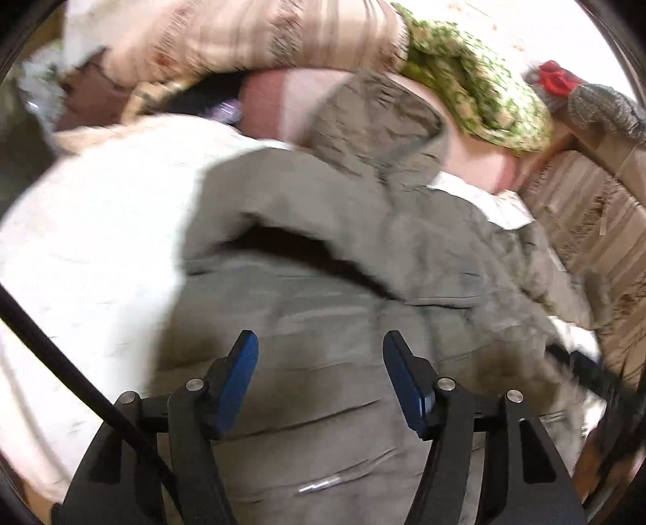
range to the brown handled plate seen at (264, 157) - can't see any brown handled plate
camera depth of the jacket seen at (343, 307) - 23 cm
the pink pillow seen at (282, 101) depth estimate - 46 cm
depth to the surface at (318, 374) - 18 cm
